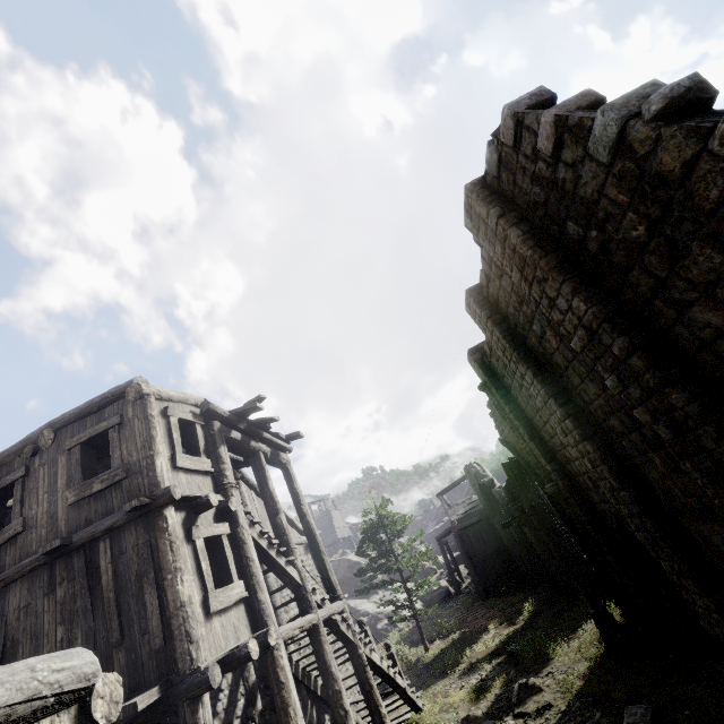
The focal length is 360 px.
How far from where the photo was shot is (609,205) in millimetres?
5223

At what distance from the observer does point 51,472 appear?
24.9 feet

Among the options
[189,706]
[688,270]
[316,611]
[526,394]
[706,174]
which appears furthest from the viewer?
[526,394]

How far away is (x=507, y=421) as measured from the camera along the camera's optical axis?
51.0 feet

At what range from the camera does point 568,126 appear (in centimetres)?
518

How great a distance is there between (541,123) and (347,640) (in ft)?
43.5

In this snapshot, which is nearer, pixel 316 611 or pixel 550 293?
pixel 550 293

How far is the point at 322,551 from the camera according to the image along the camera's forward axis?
1204 cm

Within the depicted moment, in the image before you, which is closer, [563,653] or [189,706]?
[189,706]

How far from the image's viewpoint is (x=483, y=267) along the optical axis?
10.6 metres

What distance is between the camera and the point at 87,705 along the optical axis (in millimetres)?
3584

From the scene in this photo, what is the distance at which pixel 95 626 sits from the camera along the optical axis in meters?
5.96

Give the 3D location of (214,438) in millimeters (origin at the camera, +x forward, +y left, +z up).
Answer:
(9430, 3846, -1989)

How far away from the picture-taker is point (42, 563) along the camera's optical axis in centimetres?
662

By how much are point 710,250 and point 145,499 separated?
898cm

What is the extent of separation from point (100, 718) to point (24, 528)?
537 centimetres

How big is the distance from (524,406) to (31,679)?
561 inches

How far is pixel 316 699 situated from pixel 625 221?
14.9 m

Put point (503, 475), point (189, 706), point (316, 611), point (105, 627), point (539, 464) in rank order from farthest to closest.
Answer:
point (503, 475) → point (539, 464) → point (316, 611) → point (105, 627) → point (189, 706)

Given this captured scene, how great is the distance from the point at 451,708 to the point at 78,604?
13.6m

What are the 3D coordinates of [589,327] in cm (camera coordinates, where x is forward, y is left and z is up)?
(646, -407, 62)

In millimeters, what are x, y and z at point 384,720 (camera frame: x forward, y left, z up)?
(9812, -598, -9705)

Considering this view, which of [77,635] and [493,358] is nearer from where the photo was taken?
[77,635]
